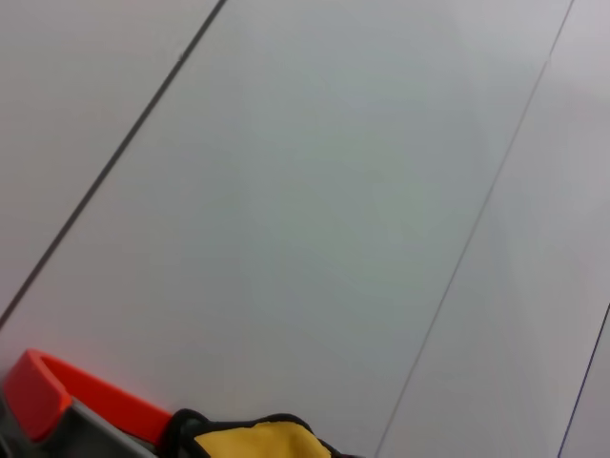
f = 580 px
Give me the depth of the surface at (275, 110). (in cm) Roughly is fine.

51

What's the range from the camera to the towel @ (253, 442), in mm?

465

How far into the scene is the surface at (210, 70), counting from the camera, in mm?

464

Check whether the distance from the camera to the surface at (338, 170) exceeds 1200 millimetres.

nope

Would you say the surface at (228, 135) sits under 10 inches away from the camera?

nope

